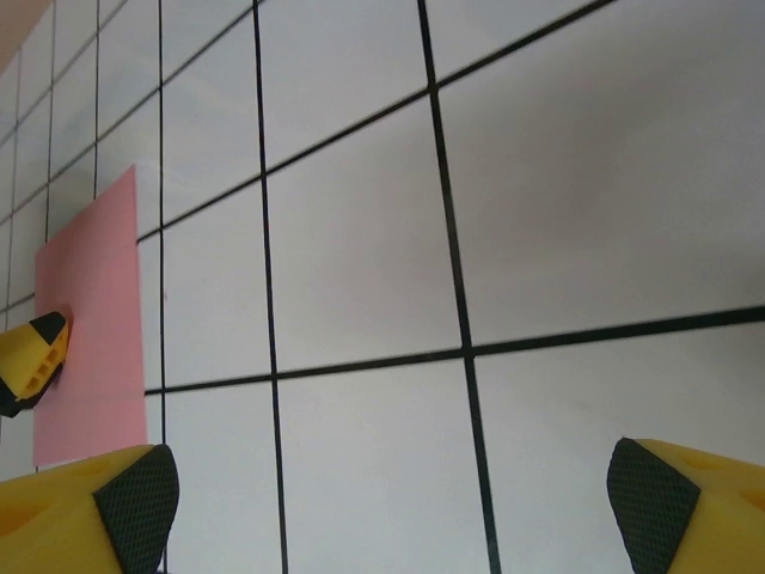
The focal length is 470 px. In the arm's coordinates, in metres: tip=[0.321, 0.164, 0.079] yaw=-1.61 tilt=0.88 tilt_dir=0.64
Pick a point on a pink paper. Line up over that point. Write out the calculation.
Pink paper: pixel (91, 413)
Where the gripper would land: (526, 431)
Gap right in the image ≈ -0.314 m
Gap up in the image ≈ -0.005 m, after correcting for the viewing angle (in raw pixels, the point is above the landing spot)
Image right, in the arm's axes = (cos(yaw), sin(yaw)) = (cos(-1.61), sin(-1.61)) = (-0.039, -0.999)
Image up, in the arm's axes = (-sin(yaw), cos(yaw)) = (0.999, -0.039)
Move = gap right × image right + gap up × image up = -0.314 × (-0.039, -0.999) + (-0.005) × (0.999, -0.039) = (0.007, 0.314) m
Goal = tip + move = (0.321, 0.164) + (0.007, 0.314) = (0.328, 0.478) m
Distance to move = √(0.007² + 0.314²) = 0.314 m
Lined up to begin with (within 0.02 m)? 0.314 ≥ 0.02, so no
